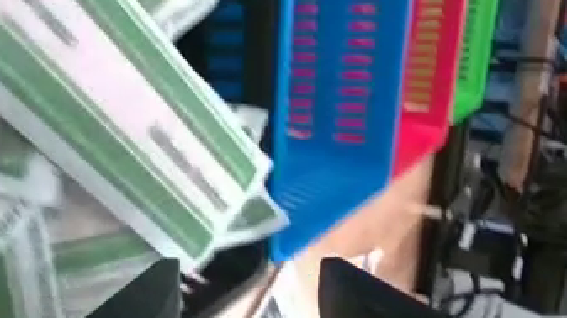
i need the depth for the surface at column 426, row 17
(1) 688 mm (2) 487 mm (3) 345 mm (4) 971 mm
3
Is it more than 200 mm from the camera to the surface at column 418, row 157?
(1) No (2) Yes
2
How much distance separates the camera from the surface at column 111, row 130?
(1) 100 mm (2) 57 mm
1
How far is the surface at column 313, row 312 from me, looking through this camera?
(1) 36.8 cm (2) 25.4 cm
1
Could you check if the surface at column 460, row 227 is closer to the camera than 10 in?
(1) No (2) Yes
1
